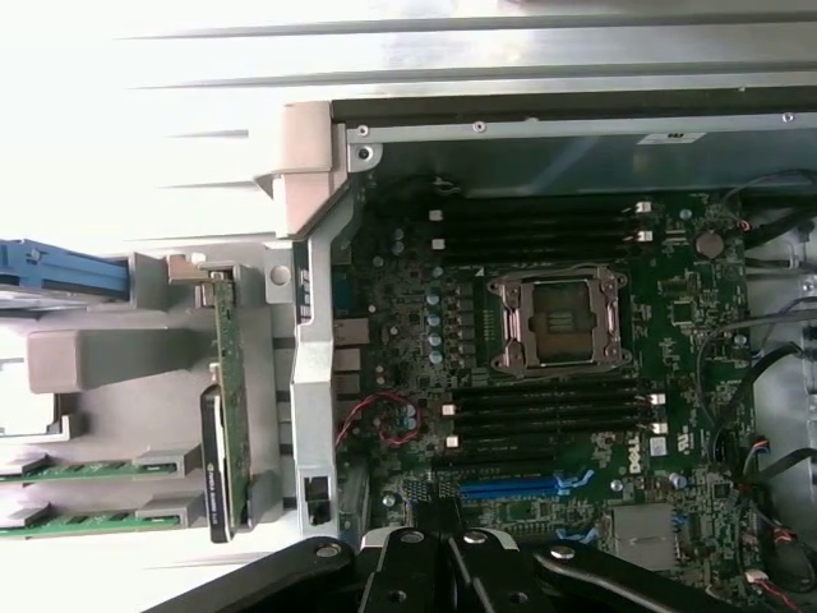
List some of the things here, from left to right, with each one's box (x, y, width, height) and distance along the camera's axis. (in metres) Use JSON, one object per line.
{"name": "green RAM stick", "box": [0, 461, 176, 22], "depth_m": 0.347}
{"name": "green RAM stick", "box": [0, 511, 180, 28], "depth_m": 0.345}
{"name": "green computer motherboard", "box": [333, 194, 415, 406], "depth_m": 0.354}

